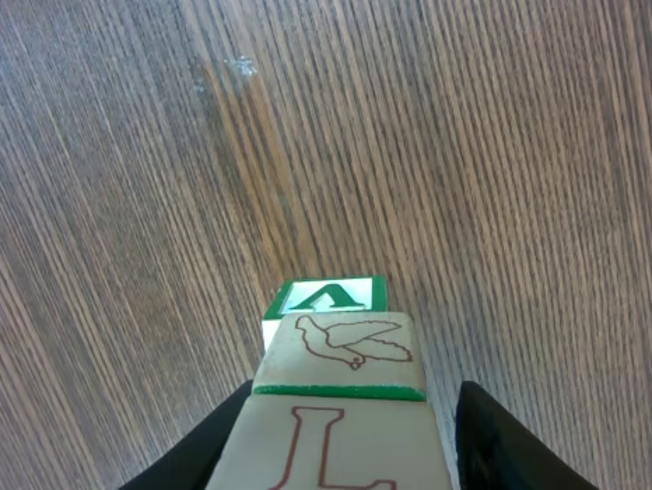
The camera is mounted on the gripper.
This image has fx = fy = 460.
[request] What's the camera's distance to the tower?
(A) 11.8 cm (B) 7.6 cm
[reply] B
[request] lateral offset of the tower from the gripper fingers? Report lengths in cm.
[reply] left 0.3 cm
